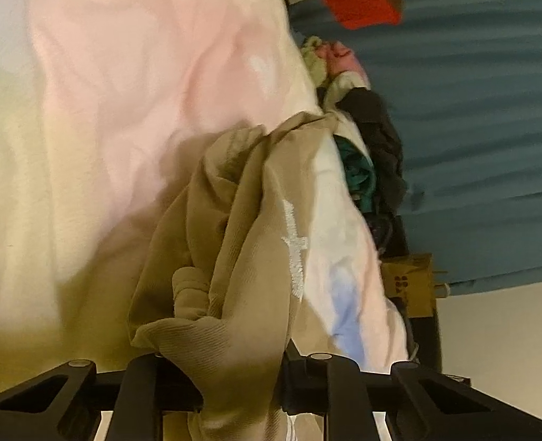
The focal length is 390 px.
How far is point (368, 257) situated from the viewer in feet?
2.236

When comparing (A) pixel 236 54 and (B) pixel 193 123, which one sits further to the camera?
(A) pixel 236 54

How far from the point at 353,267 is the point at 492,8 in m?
1.320

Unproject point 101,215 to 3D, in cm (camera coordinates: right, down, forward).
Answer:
(-7.0, -0.3, 15.3)

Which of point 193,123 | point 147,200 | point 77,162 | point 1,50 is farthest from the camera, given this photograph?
point 193,123

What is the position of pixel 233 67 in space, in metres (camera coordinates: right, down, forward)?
(-0.028, -0.122, 0.298)

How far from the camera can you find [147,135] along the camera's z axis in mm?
189

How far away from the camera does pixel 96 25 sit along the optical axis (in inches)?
6.21

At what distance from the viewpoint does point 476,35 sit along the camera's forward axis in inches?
50.13

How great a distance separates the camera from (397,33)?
1.357m

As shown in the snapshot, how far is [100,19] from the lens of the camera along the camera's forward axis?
16.0 centimetres

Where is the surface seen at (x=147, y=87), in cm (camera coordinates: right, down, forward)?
(-6.4, -7.1, 19.2)

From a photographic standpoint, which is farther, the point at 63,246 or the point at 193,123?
the point at 193,123

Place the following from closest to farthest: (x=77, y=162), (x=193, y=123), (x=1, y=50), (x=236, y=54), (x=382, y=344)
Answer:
(x=1, y=50) < (x=77, y=162) < (x=193, y=123) < (x=236, y=54) < (x=382, y=344)

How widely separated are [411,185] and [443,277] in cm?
58.9

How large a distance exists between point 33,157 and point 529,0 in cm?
172.3

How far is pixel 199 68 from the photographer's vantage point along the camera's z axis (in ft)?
0.819

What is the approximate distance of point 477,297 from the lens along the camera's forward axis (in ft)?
6.070

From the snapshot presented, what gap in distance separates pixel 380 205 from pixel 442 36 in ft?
2.419

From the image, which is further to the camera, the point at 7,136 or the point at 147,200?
the point at 147,200

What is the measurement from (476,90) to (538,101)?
30.1 cm

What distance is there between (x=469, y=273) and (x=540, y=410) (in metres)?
0.813

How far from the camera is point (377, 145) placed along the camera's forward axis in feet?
3.991
